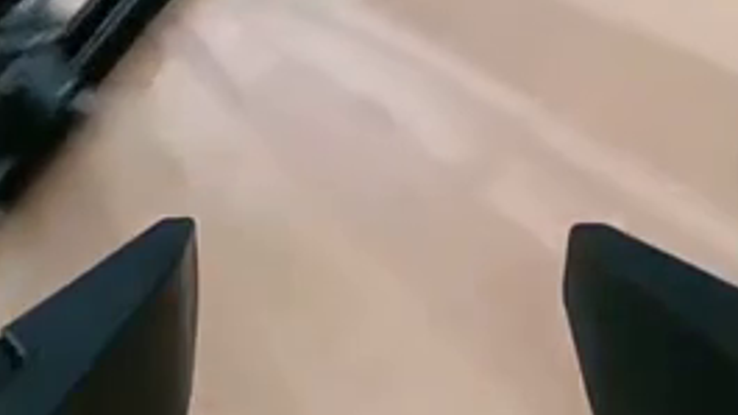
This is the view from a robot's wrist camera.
The 3D distance between the point at column 625, row 210 and the point at column 600, row 32 comes to 8.7 cm.
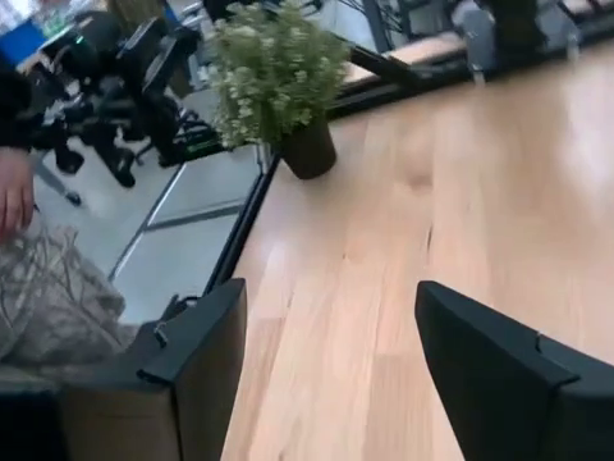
The 3D distance between the point at column 303, row 364 and the point at column 315, row 218 comes to 19.5 cm.
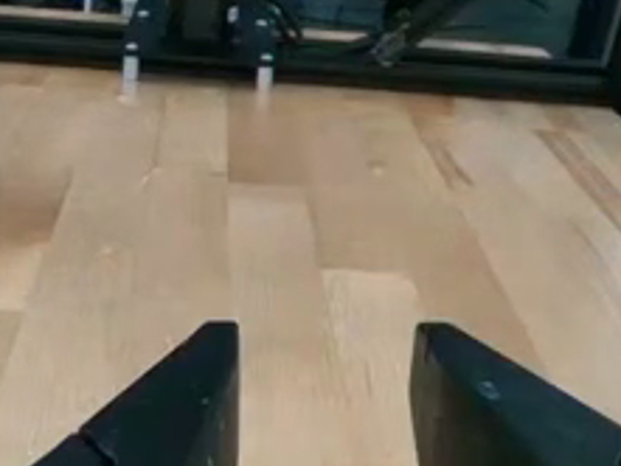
The 3D distance between the point at column 330, row 102 and the point at column 507, row 251 comes to 24.7 cm.
